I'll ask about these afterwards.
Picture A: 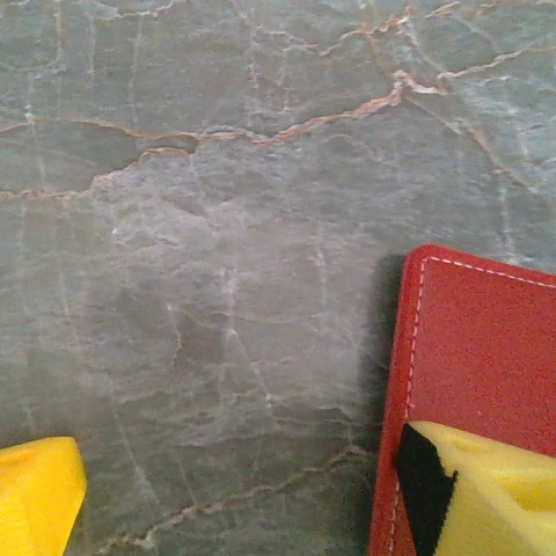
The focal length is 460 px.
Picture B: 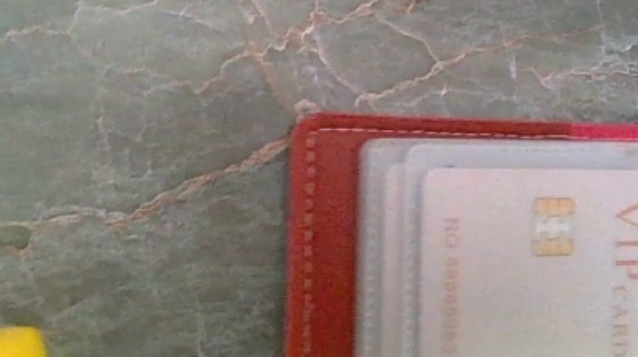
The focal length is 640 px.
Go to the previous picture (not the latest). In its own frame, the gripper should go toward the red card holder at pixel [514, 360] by 6.5 cm to the right and 0.9 cm up.
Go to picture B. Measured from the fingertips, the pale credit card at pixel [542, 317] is 5.7 cm away.
